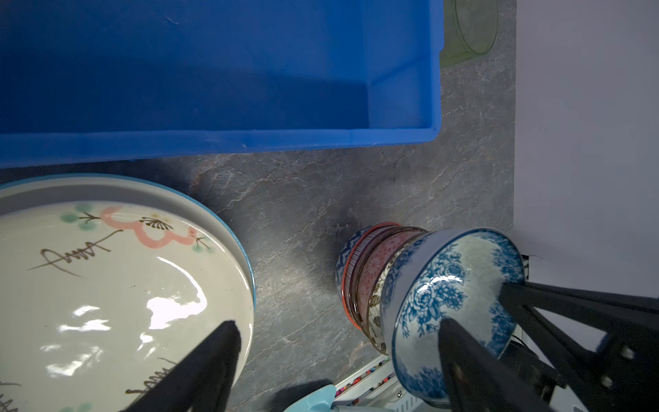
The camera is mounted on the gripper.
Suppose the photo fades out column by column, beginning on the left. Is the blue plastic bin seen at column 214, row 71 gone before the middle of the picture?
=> Yes
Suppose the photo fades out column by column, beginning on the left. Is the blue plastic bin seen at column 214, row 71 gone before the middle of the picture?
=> Yes
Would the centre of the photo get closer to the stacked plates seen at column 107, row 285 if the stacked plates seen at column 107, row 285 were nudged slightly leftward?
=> No
